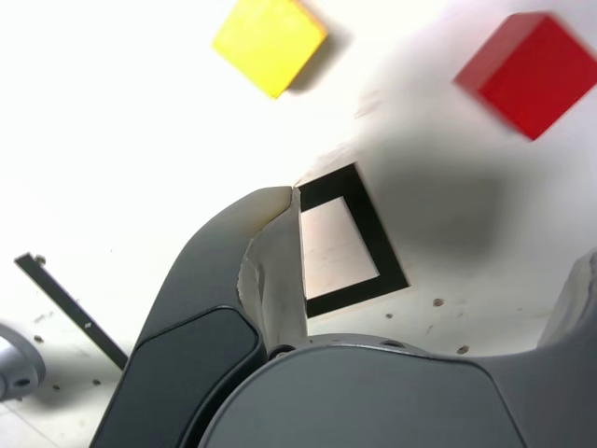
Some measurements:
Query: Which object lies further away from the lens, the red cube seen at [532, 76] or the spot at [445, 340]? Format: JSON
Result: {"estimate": "spot at [445, 340]"}
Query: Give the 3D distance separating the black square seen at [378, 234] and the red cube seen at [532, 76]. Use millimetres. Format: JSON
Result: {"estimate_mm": 128}
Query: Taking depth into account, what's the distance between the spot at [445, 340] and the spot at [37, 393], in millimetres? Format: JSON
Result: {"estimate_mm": 418}
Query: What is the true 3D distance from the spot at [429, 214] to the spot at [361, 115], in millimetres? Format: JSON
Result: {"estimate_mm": 81}
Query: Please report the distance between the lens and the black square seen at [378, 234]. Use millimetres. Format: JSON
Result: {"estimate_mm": 254}
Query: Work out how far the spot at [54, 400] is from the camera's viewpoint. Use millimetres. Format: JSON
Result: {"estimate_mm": 391}
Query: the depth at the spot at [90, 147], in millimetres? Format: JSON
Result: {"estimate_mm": 246}
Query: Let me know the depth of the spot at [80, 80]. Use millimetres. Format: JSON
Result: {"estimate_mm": 225}
